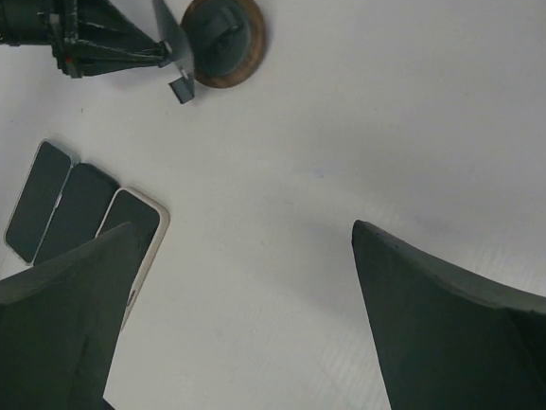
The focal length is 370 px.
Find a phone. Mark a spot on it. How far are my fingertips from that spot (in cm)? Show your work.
Where the fingertips would meet: at (245, 231), depth ≈ 14.9 cm
Phone: at (53, 164), depth ≈ 45.3 cm
Ahead = object depth - fingertip depth = 45.3 - 14.9 = 30.4 cm
Right of the fingertips ≈ -24.0 cm
Down from the fingertips ≈ -4.7 cm
Straight-line distance = √(ahead² + right² + down²) = √(30.4² + (-24.0)² + (-4.7)²) = 39.0 cm
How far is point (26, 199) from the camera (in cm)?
47.0
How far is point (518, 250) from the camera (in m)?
0.247
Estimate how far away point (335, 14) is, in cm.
32.7
